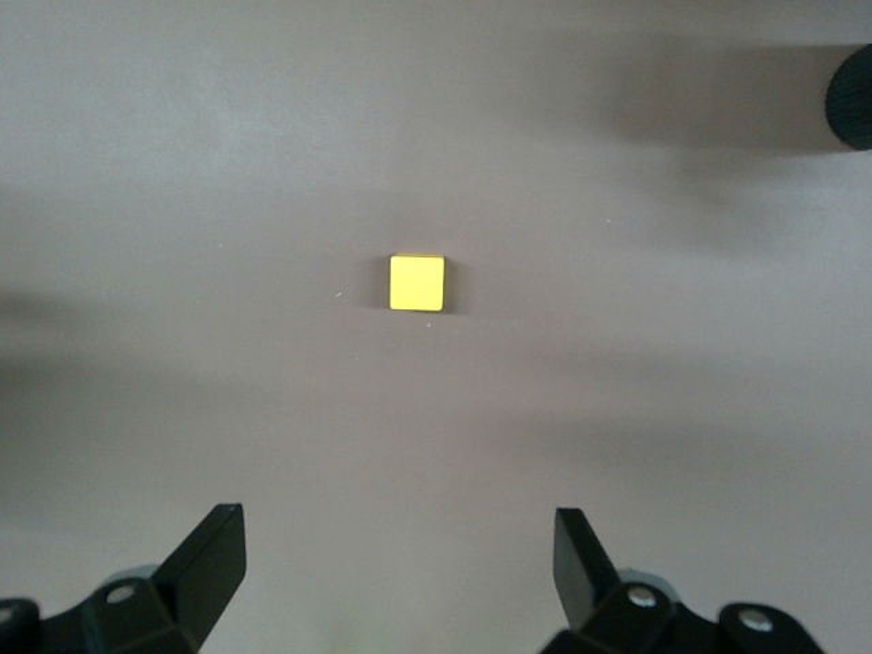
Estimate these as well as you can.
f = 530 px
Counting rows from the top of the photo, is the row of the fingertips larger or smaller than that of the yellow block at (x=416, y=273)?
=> The row number is larger for the fingertips.
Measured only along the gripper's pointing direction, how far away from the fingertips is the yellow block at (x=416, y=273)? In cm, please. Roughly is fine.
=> I'd say 34 cm.
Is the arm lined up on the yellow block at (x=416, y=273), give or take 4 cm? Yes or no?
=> No
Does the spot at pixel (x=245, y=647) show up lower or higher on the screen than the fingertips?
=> The spot at pixel (x=245, y=647) is lower in the camera image.
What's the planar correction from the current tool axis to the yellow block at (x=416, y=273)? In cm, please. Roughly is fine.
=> Move 1 cm left and 7 cm up.
